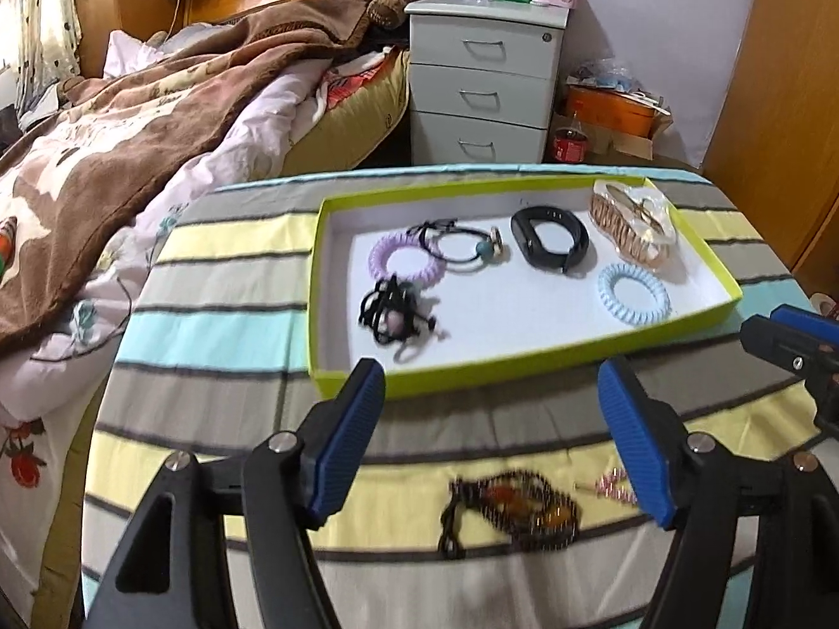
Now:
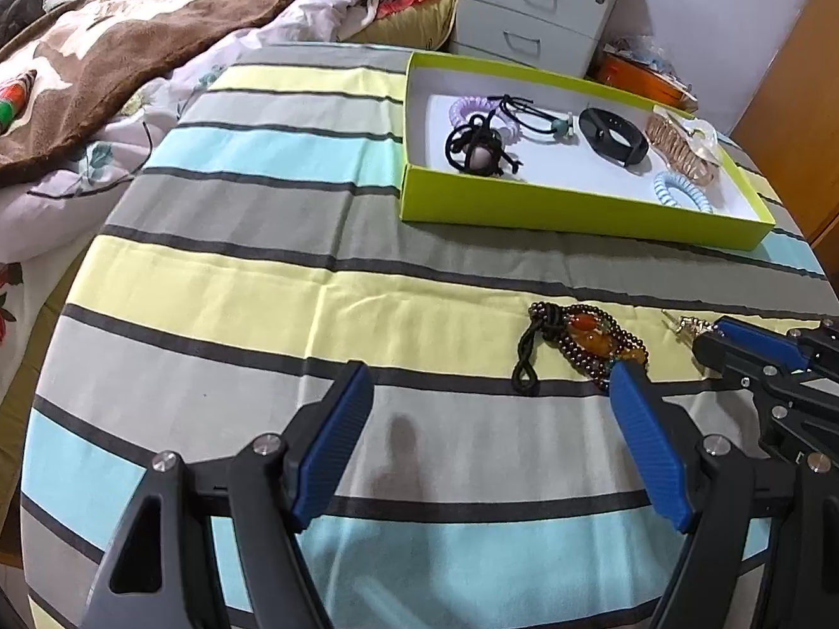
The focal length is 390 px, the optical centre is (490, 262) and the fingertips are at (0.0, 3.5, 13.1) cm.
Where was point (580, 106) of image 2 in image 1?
[512, 207]
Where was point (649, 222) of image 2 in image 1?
[579, 356]
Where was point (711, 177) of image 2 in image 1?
[667, 254]
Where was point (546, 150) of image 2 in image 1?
[473, 280]
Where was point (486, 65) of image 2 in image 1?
[405, 188]
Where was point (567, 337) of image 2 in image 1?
[488, 505]
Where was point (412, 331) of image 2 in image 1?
[347, 516]
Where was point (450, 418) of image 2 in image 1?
[386, 587]
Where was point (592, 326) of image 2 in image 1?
[510, 496]
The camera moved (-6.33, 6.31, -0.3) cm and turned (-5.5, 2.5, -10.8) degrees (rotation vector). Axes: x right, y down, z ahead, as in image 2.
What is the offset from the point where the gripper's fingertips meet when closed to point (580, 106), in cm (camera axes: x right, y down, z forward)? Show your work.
Match in image 1: (512, 207)
Lens distortion: too large to triangulate
Estimated depth ≈ 31.7 cm
Right of the camera ≈ 7.9 cm
Down from the camera ≈ -13.7 cm
Offset = (right, down, depth) - fingertips = (7.9, -13.7, 31.7) - (0.0, 3.5, 13.1) = (7.9, -17.2, 18.6) cm
Between the fingers? no
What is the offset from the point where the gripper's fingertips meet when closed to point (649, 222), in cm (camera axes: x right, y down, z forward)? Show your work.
Match in image 1: (579, 356)
Lens distortion: small
Corrected for the turn = (579, 356) rotated by (5.5, -2.5, 10.8) degrees = (545, 330)
Disparity in y = 330 - 222 = 108 px
Pixels from centre = 330 - 262 = 68 px
Depth = (focal length · move down - pixels from centre · move ahead) / disparity = (390 · 6.31 - 68 · (-0.3)) / 108 = (2460.9 - (-20.4)) / 108 = 2481.3 / 108 = 23.0 cm
Right of the camera ≈ 10.0 cm
Down from the camera ≈ -2.5 cm
Offset = (right, down, depth) - fingertips = (10.0, -2.5, 23.0) - (0.0, 3.5, 13.1) = (10.0, -6.0, 9.9) cm
Between the fingers? no
